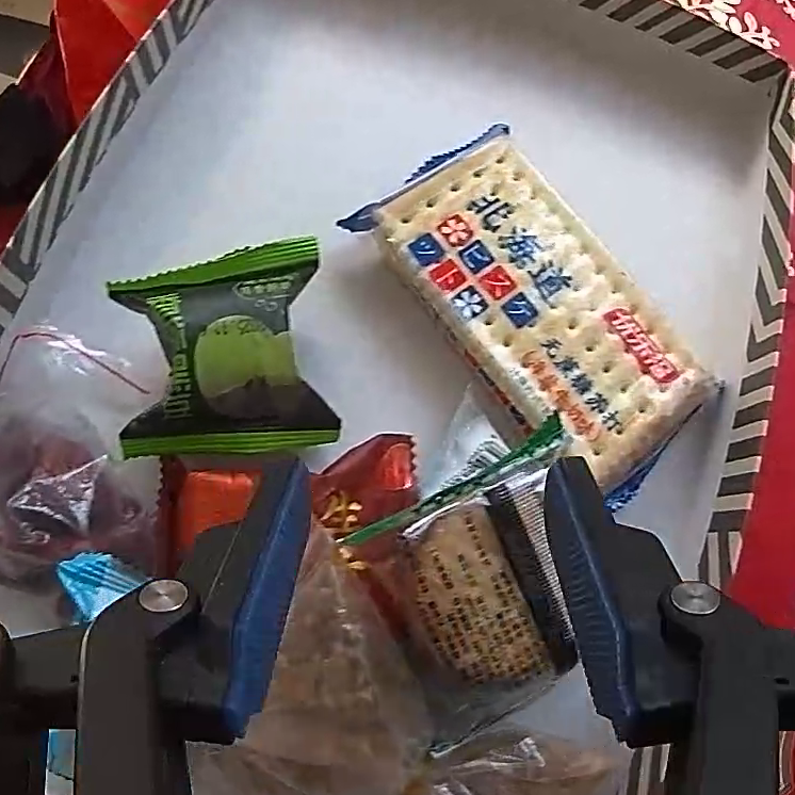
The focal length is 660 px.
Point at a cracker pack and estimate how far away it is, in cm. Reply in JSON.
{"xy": [539, 305], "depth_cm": 19.2}
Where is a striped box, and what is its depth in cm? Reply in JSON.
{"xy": [773, 218], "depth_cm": 20.6}
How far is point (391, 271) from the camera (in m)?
0.211
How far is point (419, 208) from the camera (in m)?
0.199
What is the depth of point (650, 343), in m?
0.192
